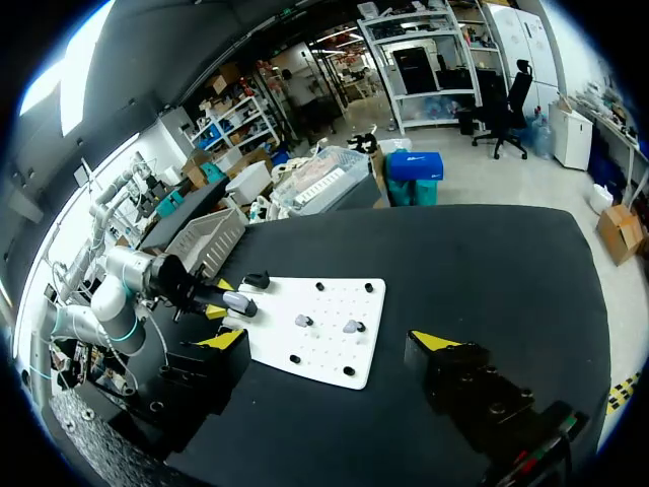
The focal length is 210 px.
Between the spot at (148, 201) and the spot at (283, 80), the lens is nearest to the spot at (148, 201).
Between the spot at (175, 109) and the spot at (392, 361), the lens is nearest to the spot at (392, 361).
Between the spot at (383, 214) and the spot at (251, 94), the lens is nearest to the spot at (383, 214).
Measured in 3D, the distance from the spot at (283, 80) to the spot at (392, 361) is 4.2 m.
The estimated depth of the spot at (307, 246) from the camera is 0.4 m.
